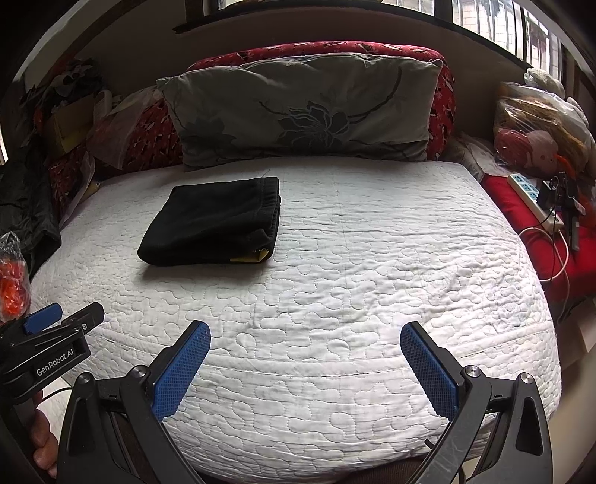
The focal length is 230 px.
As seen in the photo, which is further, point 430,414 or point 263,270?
point 263,270

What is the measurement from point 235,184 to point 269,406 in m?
0.282

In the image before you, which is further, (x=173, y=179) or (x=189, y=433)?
(x=173, y=179)

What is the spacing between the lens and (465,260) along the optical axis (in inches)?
10.67

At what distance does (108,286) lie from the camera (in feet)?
0.855

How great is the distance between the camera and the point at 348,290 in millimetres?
260

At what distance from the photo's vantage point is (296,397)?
0.189m

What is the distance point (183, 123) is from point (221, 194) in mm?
327

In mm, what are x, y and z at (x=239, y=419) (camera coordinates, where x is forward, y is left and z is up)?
(177, 64, -160)

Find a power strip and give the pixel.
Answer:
(536, 201)

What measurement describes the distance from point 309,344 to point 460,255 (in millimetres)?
246

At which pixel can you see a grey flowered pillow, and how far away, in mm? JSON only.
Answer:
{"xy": [302, 108], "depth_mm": 411}

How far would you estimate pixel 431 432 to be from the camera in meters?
0.147

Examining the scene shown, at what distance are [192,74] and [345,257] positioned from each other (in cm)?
52.4

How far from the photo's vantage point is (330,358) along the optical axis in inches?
8.34

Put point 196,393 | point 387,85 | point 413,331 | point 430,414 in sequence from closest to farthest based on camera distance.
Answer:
point 413,331
point 430,414
point 196,393
point 387,85

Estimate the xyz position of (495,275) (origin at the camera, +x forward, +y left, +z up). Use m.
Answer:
(0.249, -0.283, -0.029)

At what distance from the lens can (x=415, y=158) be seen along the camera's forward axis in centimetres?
48.5

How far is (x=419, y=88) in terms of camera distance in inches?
13.49
